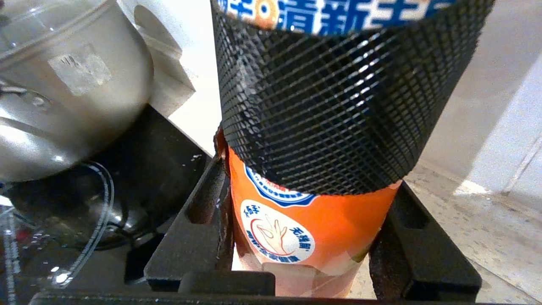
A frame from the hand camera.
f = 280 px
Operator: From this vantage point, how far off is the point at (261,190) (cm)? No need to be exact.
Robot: 10 centimeters.
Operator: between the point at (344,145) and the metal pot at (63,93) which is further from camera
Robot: The metal pot at (63,93).
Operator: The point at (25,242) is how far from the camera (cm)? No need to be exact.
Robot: 24 centimeters.
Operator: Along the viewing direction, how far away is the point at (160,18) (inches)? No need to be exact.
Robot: 13 inches.
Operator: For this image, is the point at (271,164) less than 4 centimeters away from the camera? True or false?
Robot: False.
